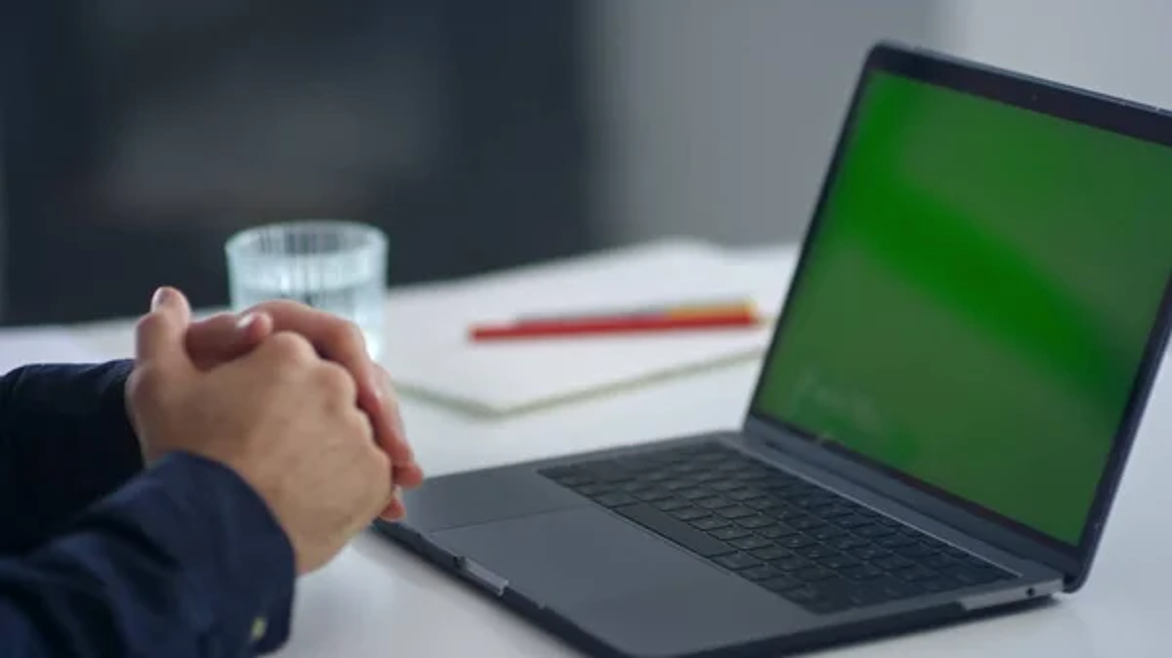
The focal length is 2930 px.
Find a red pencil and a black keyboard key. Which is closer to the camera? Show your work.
Red pencil: at (618, 325), depth ≈ 156.1 cm
Black keyboard key: at (674, 530), depth ≈ 125.2 cm
Compare the depths: 125.2 < 156.1
Answer: black keyboard key
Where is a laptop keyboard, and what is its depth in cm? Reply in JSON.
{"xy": [776, 526], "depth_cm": 125.5}
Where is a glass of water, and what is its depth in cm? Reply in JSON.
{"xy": [313, 270], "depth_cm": 151.9}
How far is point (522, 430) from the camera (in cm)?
142.1
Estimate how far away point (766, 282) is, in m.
1.67
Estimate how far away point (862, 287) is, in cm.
137.6
